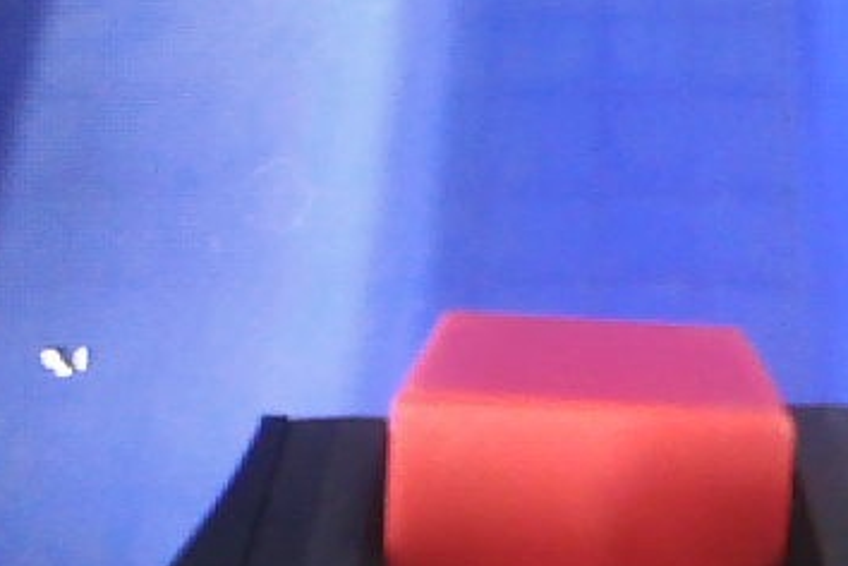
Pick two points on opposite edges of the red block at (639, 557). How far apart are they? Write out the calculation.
Real span ≈ 3.2 cm
Endpoints: (387, 545), (781, 565)
Apparent span = √((781 - 387)² + (565 - 545)²) = 395 px
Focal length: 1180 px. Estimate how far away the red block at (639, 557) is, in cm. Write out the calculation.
Distance from the camera = focal length × real span / apparent span = 1180 × 3.2 / 395 = 9.6 cm
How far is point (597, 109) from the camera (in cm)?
36.8
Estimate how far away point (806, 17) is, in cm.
38.0
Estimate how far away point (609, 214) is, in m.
0.352
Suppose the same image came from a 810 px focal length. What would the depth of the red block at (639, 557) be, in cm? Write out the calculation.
Distance from the camera = focal length × real span / apparent span = 810 × 3.2 / 395 = 6.6 cm
